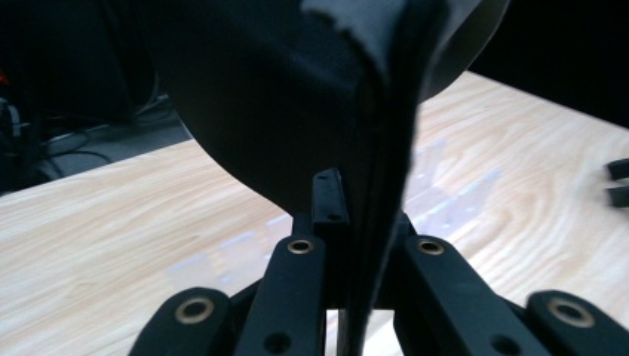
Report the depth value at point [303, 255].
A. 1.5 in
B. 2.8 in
B.
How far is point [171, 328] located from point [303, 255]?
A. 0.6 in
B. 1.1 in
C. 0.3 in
B.
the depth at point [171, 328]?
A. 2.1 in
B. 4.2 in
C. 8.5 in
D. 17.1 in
A.
